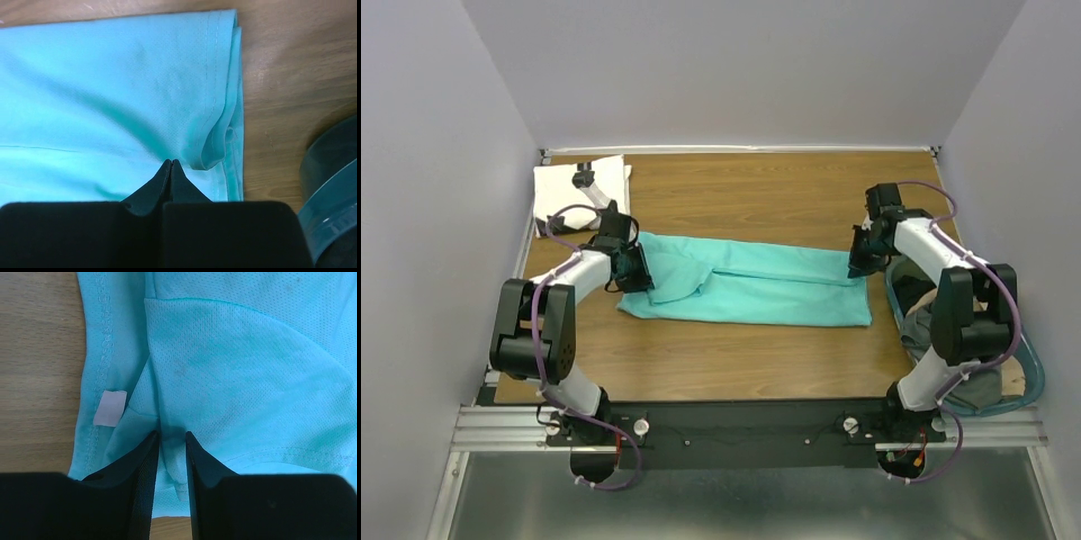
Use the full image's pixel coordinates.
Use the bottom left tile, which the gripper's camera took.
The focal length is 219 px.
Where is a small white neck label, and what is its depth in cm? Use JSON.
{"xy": [110, 407], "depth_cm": 12.6}
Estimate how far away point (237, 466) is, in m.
0.17
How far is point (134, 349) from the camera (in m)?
0.12
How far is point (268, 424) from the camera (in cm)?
16.0
